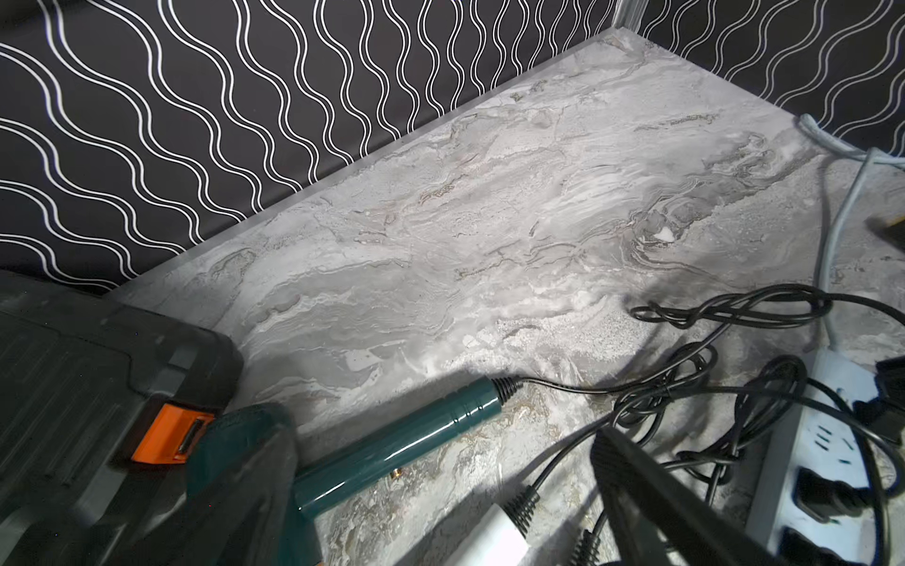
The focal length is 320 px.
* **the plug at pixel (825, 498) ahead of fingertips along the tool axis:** 0.06 metres
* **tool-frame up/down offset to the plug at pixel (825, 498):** down 0.13 metres
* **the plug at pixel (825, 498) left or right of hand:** right
